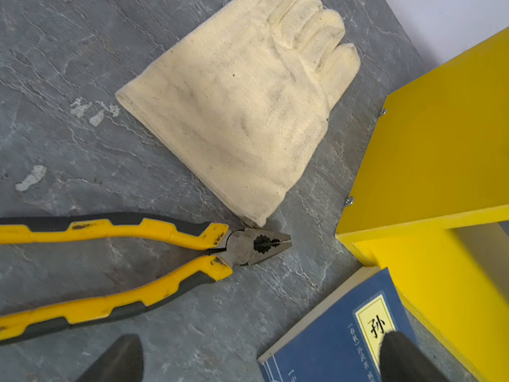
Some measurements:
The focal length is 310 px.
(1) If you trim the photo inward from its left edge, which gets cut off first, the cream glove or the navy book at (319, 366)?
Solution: The cream glove
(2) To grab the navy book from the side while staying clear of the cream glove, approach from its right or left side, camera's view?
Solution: Right
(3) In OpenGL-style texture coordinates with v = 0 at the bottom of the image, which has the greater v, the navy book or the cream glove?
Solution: The cream glove
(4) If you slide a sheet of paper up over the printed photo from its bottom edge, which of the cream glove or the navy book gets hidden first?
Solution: The navy book
